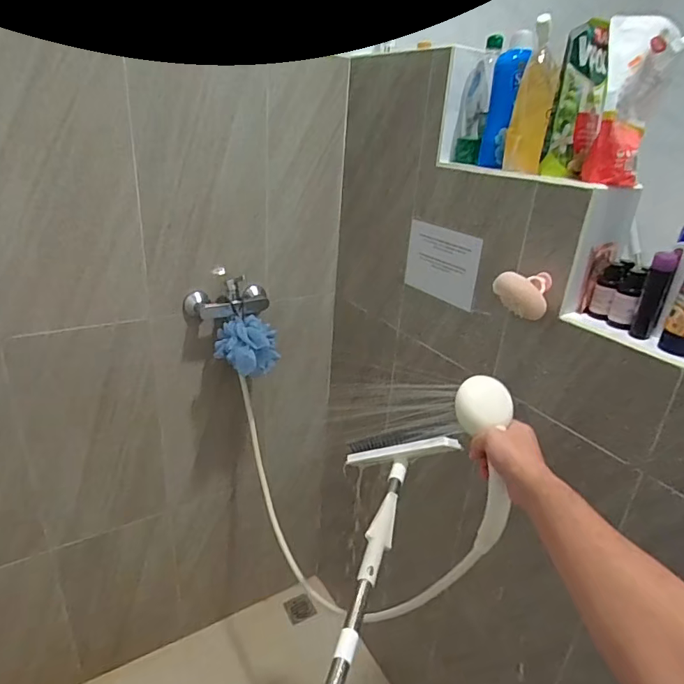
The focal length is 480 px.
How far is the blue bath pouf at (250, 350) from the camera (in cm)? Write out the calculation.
Edges: (214, 354), (279, 354)
True size parallel to the image plane ≈ 15.6 cm
Apparent size = 279 - 214 = 65 px
Depth = focal length * true size / apparent size = 480 * 15.6 / 65 = 115.2 cm
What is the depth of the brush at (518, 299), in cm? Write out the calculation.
Edges: (492, 286), (551, 286)
True size parallel to the image plane ≈ 9.9 cm
Apparent size = 551 - 492 = 59 px
Depth = focal length * true size / apparent size = 480 * 9.9 / 59 = 80.5 cm
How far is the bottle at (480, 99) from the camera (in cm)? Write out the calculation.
Edges: (491, 34), (462, 163)
True size parallel to the image plane ≈ 25.1 cm
Apparent size = sqrt((491 - 462)^2 + (163 - 34)^2) = 132 px
Depth = focal length * true size / apparent size = 480 * 25.1 / 132 = 91.3 cm
